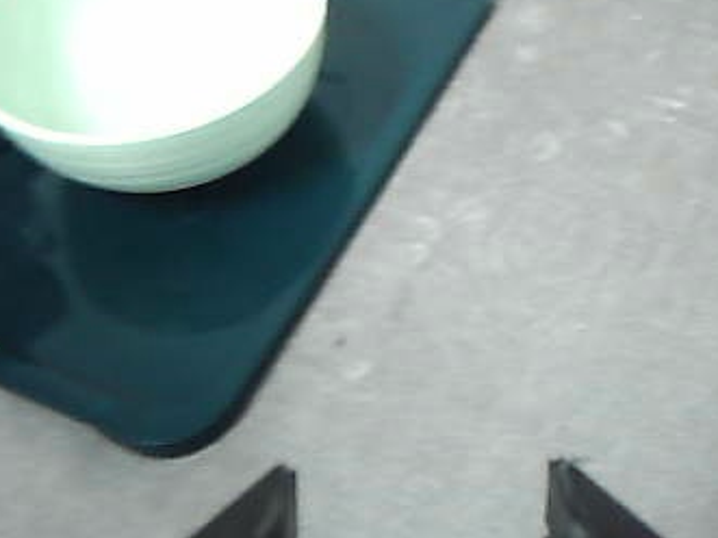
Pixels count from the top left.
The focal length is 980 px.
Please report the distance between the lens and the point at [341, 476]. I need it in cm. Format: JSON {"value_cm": 31.6}
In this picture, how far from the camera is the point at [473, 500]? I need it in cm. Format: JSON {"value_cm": 30.6}
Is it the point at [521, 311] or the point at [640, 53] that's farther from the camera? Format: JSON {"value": "point at [640, 53]"}
